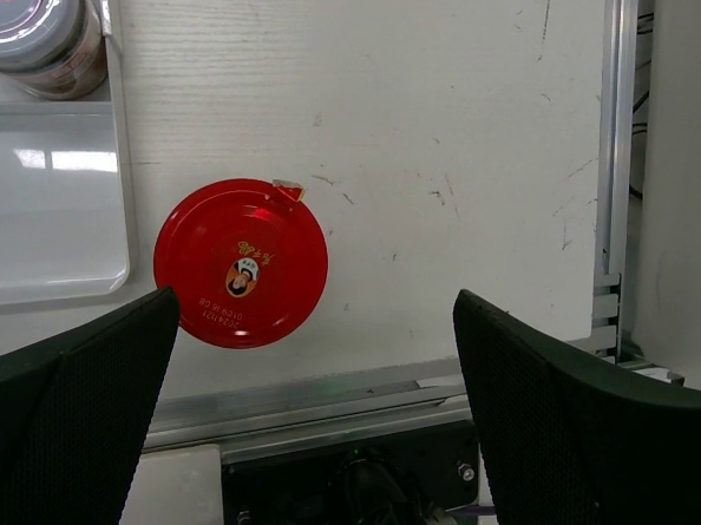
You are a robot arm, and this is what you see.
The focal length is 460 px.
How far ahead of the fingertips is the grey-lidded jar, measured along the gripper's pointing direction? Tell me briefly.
Estimated 9.5 centimetres.
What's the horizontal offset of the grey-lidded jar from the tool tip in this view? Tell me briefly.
Approximately 11.1 centimetres to the left.
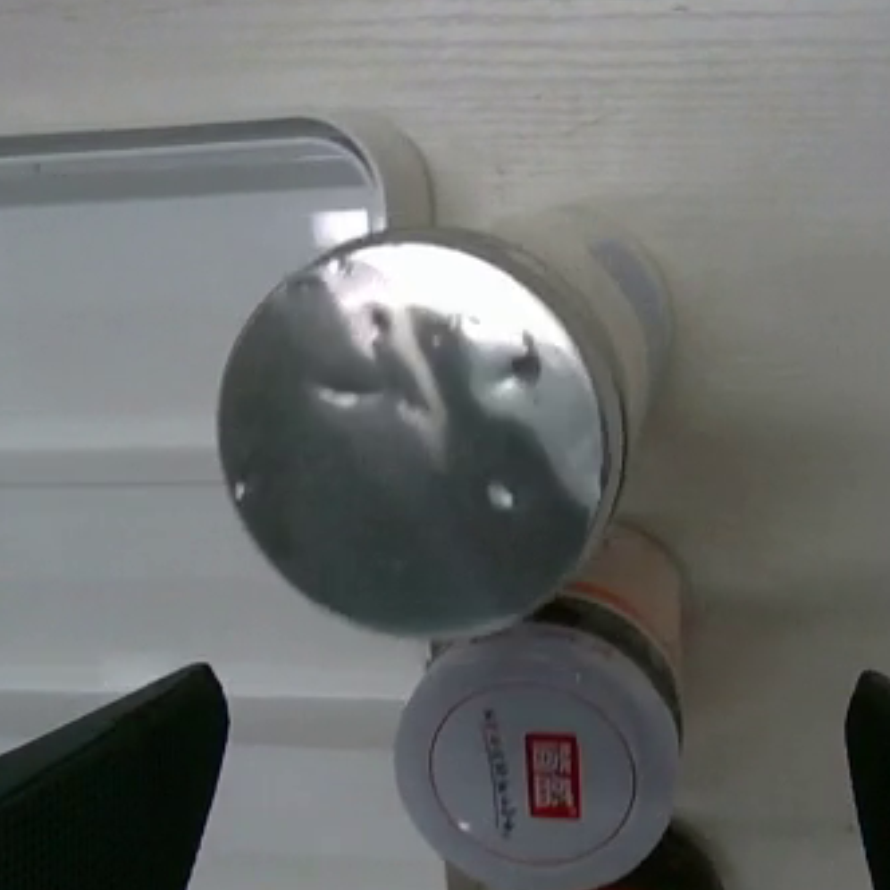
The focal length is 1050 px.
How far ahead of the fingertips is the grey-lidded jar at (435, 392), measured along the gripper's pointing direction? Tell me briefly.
Estimated 2.9 centimetres.
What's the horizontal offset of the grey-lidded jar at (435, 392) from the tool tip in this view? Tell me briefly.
Approximately 1.3 centimetres to the left.
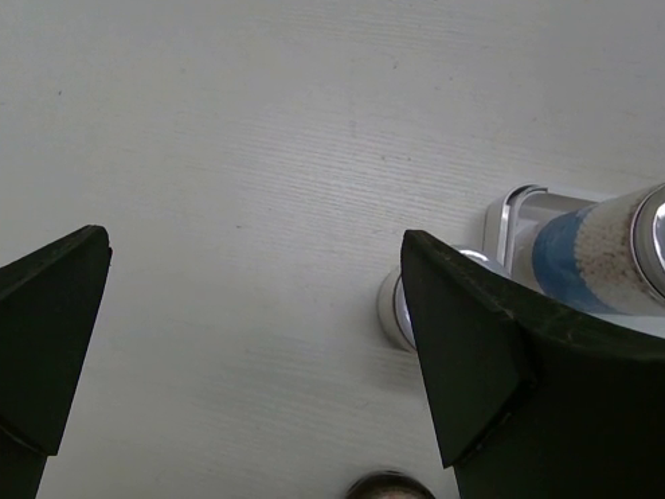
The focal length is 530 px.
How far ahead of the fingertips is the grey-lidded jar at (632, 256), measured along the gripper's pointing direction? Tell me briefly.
Estimated 3.3 centimetres.
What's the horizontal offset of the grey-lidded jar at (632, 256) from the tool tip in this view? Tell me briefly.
Approximately 15.6 centimetres to the right.
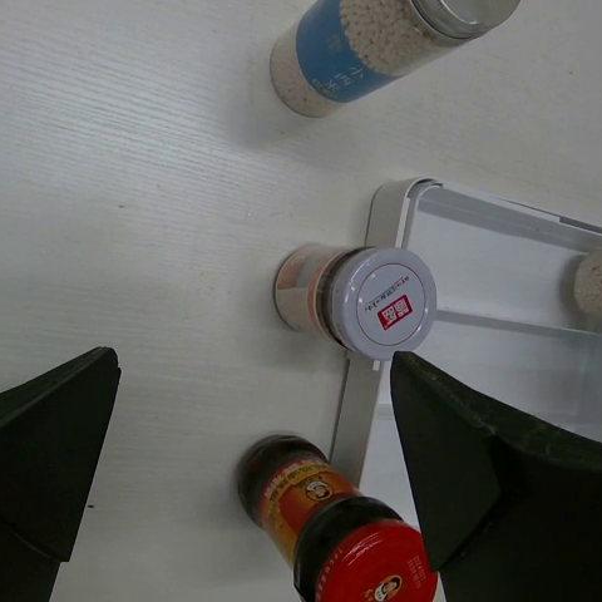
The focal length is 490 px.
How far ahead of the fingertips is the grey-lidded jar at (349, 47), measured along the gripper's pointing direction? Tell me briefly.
Estimated 17.2 centimetres.
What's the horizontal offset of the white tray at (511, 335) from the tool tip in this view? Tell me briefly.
Approximately 21.1 centimetres to the right.
